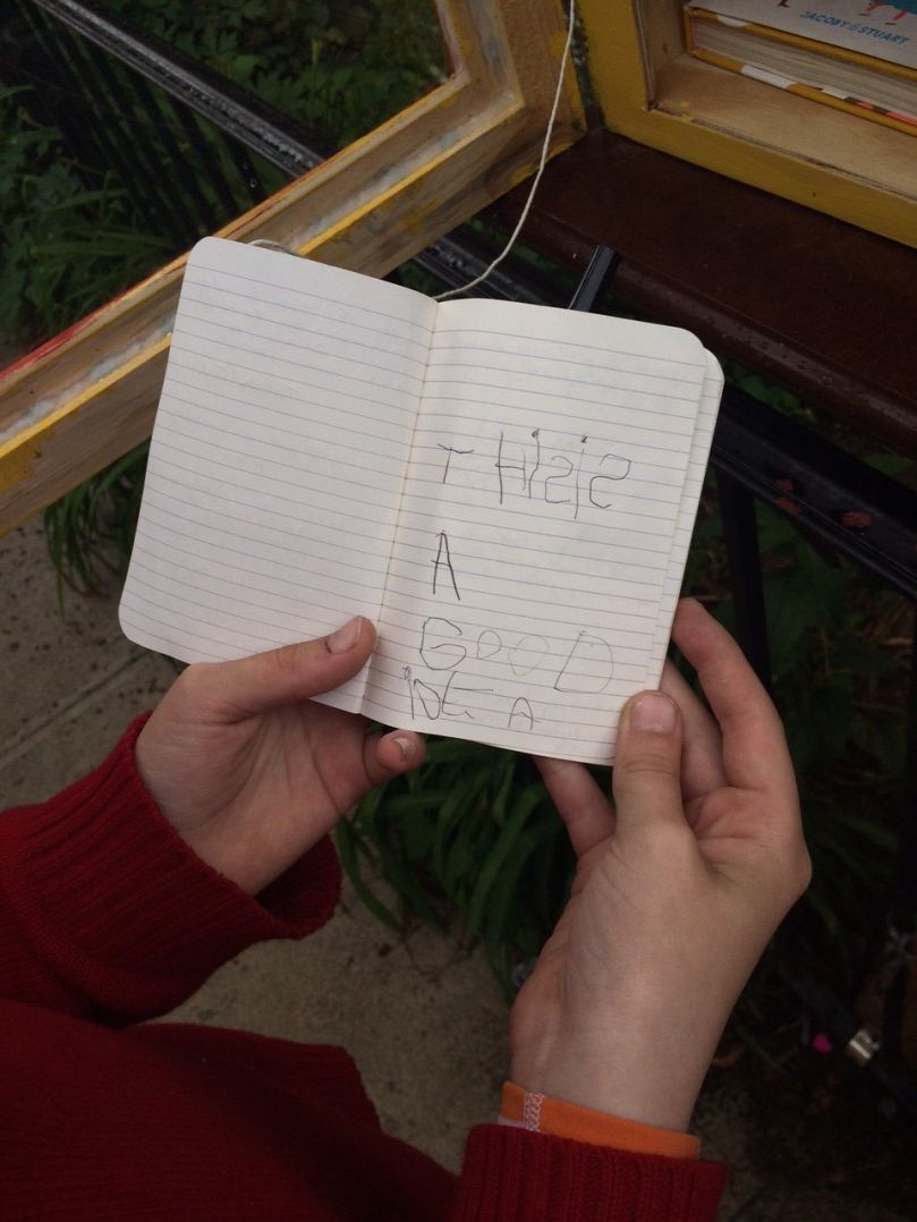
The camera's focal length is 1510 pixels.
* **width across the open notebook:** 18 cm
